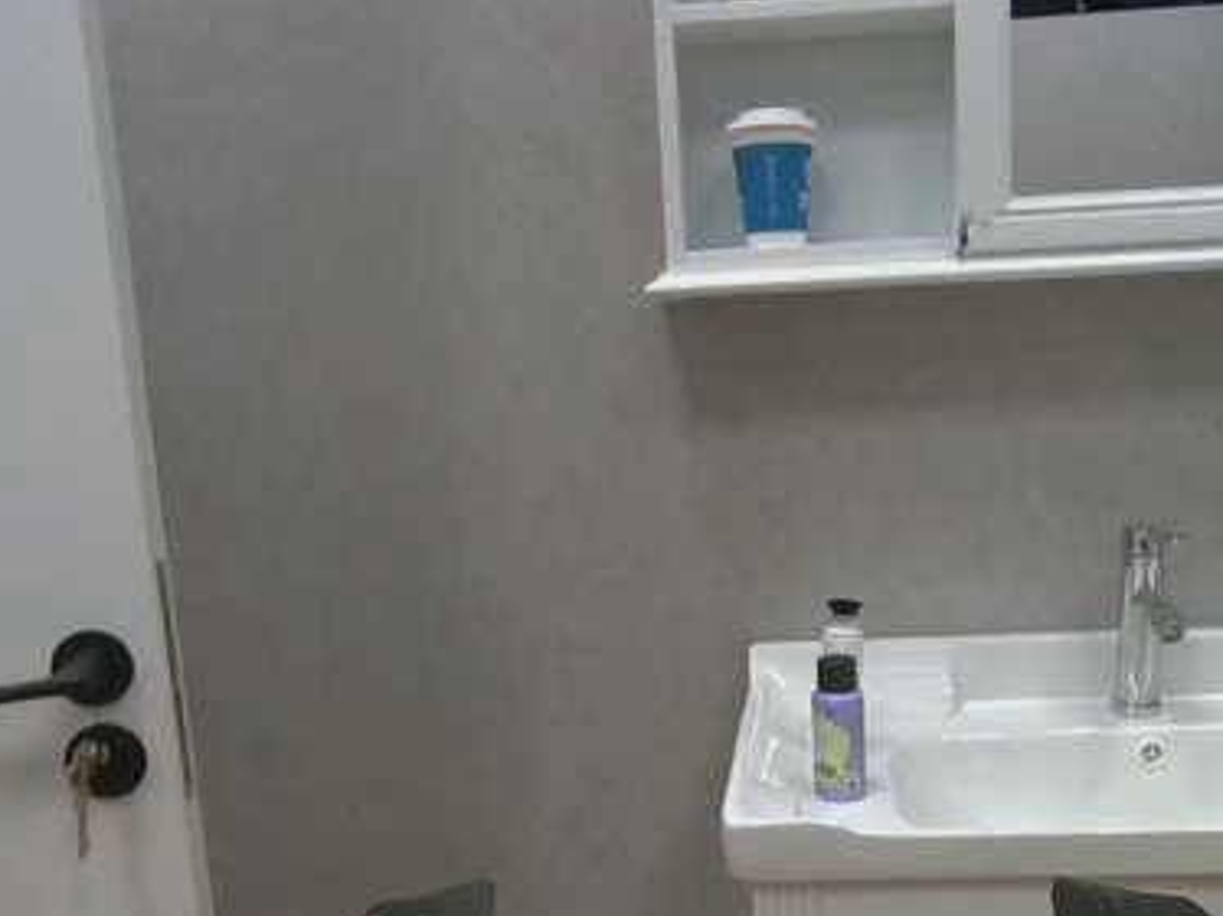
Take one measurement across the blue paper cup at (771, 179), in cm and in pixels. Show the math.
Actual size ≈ 12.6 cm
Endpoints: (771, 109), (771, 246)
Size in pixels = 246 - 109 = 137 px
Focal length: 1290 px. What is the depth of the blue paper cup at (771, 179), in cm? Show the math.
Distance = focal length * actual size / size in pixels = 1290 * 12.6 / 137 = 118.6 cm
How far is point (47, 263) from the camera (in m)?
0.82
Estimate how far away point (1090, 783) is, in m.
1.27
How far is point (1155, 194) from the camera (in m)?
1.18
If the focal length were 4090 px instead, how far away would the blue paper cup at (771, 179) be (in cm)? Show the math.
Distance = focal length * actual size / size in pixels = 4090 * 12.6 / 137 = 376.2 cm
